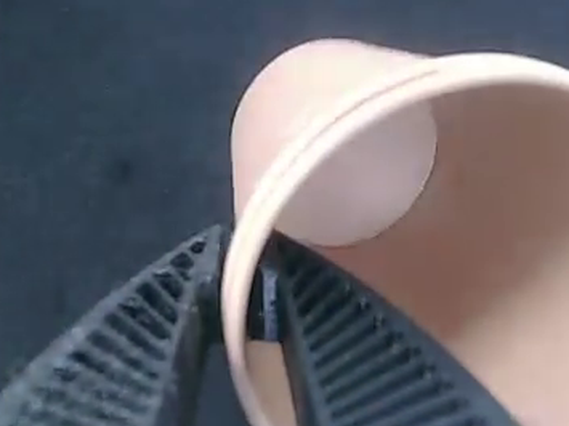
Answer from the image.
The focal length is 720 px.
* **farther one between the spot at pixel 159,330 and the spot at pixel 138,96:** The spot at pixel 138,96.
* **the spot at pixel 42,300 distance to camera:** 192 mm.
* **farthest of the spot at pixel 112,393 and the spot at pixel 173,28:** The spot at pixel 173,28.
